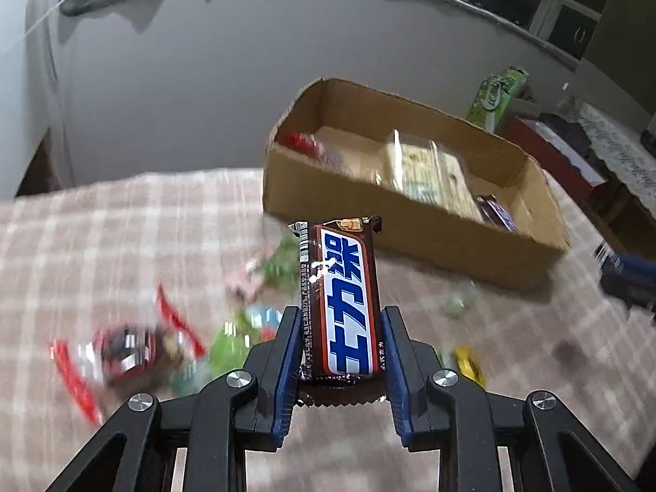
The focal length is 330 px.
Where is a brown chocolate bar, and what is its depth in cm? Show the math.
Pixel: (340, 309)
Edges: (301, 304), (379, 300)
Size in pixels = √((379 − 301)² + (304 − 300)²) = 78 px
True size ≈ 2.6 cm
Distance = focal length × true size / size in pixels = 330 × 2.6 / 78 = 11.0 cm
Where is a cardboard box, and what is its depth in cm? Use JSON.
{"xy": [352, 117], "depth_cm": 35.7}
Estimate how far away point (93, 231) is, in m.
0.203
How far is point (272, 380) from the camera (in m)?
0.079
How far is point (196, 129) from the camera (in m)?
0.638
